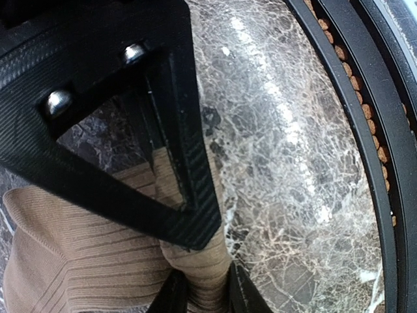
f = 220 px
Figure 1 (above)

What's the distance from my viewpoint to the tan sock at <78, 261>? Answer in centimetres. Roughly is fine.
Approximately 11 cm.
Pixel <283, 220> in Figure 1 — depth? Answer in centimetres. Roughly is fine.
Approximately 10 cm.
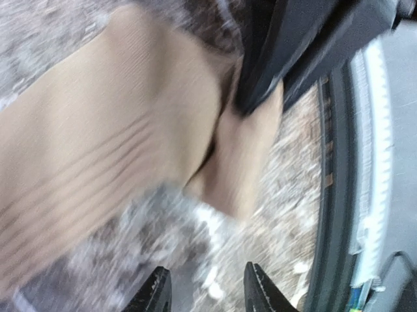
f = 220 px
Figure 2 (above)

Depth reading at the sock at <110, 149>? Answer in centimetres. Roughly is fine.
Approximately 10 cm.
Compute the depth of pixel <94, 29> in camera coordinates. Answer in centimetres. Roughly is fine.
Approximately 9 cm.
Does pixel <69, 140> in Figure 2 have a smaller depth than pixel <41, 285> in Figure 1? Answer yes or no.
Yes.
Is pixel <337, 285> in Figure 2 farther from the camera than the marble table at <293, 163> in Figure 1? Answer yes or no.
Yes.
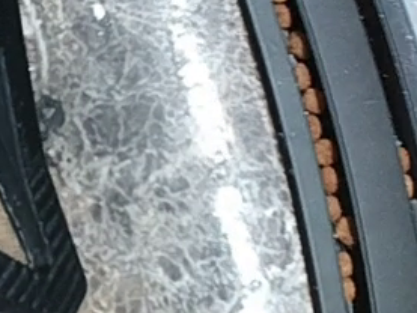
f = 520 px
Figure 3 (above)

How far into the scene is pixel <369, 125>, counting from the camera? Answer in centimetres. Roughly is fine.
Approximately 16 cm.
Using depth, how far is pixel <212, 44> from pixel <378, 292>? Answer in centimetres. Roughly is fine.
Approximately 9 cm.
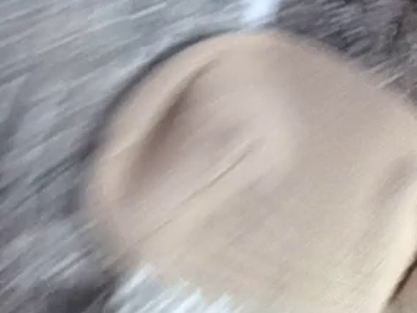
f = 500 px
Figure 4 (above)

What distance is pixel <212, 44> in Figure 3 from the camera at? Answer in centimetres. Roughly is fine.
Approximately 15 cm.
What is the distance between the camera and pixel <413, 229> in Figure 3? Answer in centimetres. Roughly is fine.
Approximately 16 cm.
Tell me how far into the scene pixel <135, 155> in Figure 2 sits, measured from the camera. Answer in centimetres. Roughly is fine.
Approximately 10 cm.
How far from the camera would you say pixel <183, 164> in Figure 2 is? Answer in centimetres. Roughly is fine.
Approximately 11 cm.
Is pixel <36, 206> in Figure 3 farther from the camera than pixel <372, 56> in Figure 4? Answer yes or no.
No.
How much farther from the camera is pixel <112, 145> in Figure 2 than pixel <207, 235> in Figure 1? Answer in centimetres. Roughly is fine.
2 cm.
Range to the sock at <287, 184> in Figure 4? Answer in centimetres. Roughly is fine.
Approximately 14 cm.
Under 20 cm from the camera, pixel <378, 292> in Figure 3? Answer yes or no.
Yes.
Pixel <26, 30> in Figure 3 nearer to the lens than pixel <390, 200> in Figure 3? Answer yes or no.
Yes.
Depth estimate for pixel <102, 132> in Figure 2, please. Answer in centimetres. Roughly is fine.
Approximately 9 cm.
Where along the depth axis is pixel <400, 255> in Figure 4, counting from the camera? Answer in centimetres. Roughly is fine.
Approximately 15 cm.
